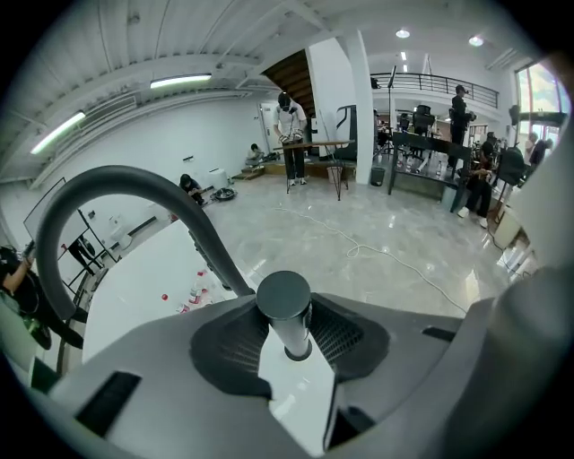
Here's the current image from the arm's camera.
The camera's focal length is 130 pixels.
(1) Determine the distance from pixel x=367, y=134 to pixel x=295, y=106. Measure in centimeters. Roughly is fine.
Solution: approximately 126 cm
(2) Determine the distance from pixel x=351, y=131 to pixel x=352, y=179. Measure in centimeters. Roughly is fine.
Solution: approximately 96 cm
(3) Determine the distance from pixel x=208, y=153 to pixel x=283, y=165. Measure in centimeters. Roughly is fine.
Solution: approximately 229 cm
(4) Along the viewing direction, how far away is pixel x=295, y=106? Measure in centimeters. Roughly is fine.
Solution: approximately 178 cm
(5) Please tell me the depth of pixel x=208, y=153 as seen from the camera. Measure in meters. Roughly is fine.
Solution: approximately 3.34 m
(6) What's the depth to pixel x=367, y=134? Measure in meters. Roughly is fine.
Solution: approximately 1.74 m
